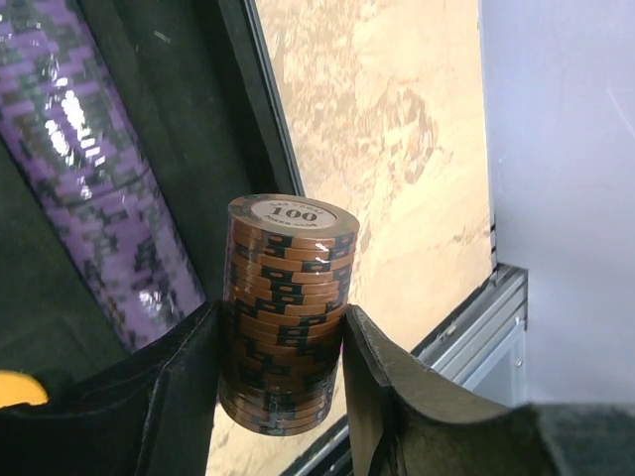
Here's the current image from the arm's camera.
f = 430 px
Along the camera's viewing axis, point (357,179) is 31.5 cm out.
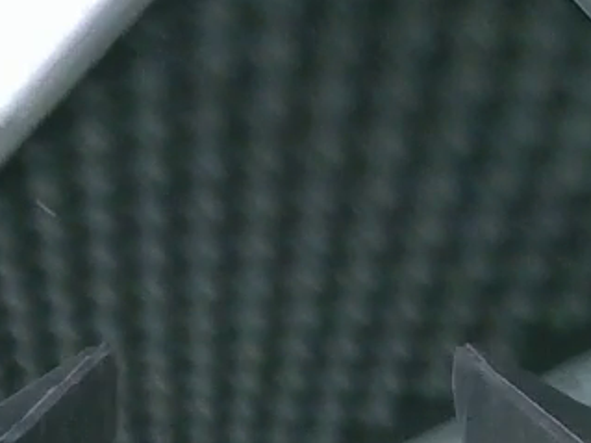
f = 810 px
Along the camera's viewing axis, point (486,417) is 12.4 cm out.
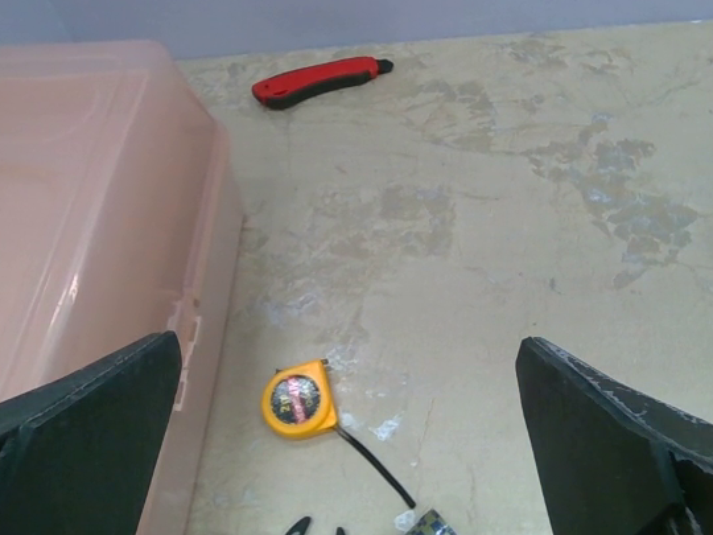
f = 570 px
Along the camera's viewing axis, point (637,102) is 58.9 cm out.
